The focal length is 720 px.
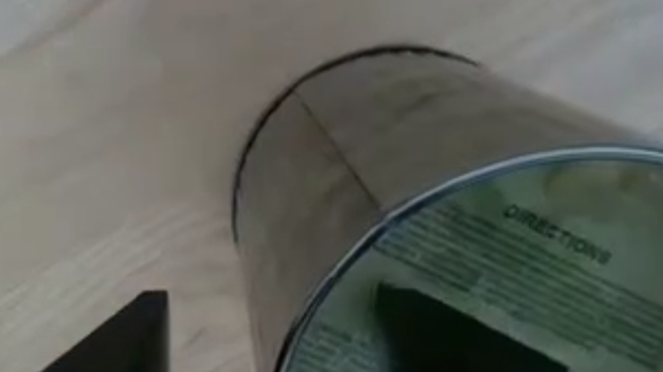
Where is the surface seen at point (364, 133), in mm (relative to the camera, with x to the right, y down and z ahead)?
(5, -9, 118)

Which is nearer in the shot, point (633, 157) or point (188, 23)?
point (633, 157)

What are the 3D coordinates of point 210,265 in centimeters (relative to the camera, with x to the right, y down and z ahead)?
(-3.2, 2.1, 18.5)

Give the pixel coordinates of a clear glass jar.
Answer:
(527, 313)

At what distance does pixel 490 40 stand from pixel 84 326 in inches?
4.99

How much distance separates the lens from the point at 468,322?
0.094m

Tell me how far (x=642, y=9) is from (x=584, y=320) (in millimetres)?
97

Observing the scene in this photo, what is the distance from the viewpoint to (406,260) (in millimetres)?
102

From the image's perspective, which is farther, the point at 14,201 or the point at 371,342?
the point at 14,201

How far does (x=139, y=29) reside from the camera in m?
0.163

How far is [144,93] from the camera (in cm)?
16.8

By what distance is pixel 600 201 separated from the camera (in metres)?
0.105

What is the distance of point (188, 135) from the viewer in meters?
0.173

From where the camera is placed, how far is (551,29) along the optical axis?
0.178m

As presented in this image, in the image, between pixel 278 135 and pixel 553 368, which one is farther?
pixel 278 135

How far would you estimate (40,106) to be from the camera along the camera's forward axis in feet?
0.543

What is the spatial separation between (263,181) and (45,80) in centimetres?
6.2

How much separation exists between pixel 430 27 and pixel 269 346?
10.1cm
